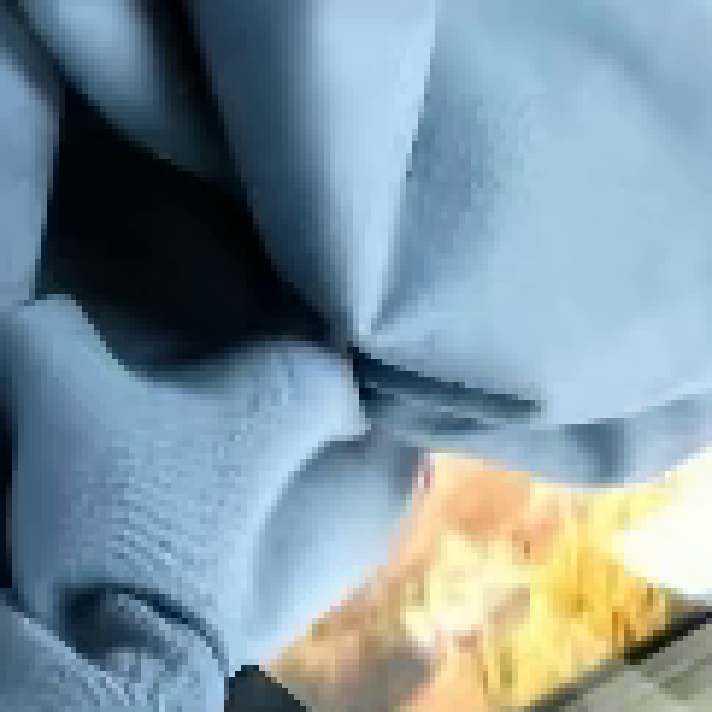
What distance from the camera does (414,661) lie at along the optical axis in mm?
375

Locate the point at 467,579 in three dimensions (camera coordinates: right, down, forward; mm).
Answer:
(30, 60, 379)

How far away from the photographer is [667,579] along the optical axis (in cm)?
44.3

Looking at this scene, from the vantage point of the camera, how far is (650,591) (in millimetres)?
438

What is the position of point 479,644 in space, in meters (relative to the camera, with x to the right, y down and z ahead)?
(0.034, 0.080, 0.391)

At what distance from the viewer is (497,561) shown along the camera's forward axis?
385 millimetres

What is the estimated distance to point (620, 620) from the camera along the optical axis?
432 mm

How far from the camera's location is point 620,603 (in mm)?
429

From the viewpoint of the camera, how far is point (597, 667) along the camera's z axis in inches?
16.94

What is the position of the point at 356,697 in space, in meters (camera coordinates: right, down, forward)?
(0.000, 0.089, 0.363)

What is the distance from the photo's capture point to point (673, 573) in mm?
444

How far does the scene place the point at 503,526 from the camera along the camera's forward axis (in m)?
0.38

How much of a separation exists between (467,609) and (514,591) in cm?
1.8
